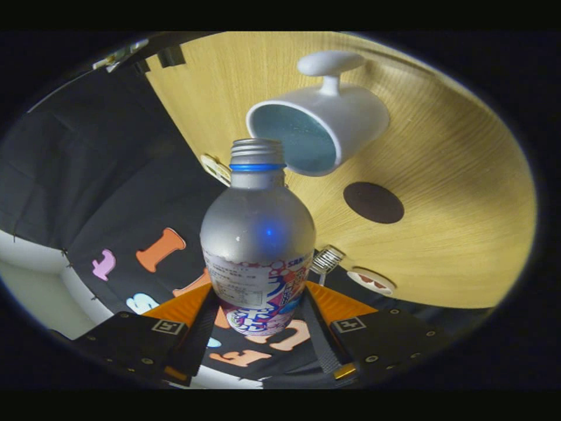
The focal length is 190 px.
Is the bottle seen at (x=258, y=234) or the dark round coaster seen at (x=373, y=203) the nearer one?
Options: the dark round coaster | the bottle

the bottle

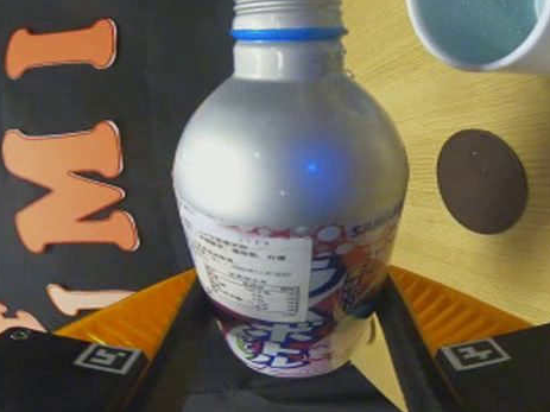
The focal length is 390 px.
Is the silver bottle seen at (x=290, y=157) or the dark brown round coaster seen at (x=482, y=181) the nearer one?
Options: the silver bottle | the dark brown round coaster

the silver bottle

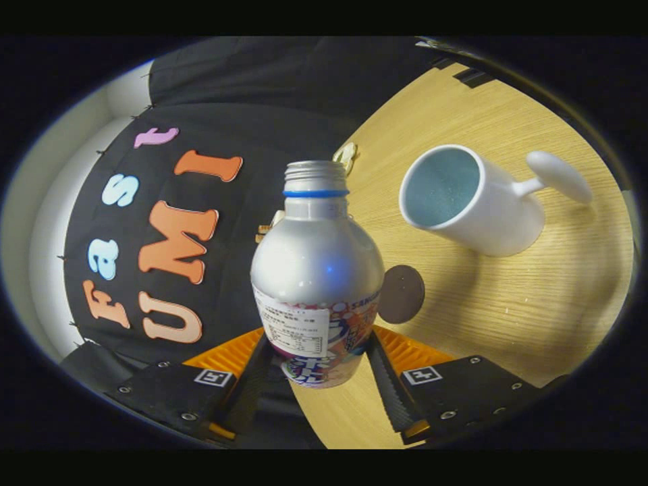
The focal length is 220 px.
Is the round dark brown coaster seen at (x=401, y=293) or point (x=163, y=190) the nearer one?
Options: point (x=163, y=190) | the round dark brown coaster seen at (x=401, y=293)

the round dark brown coaster seen at (x=401, y=293)

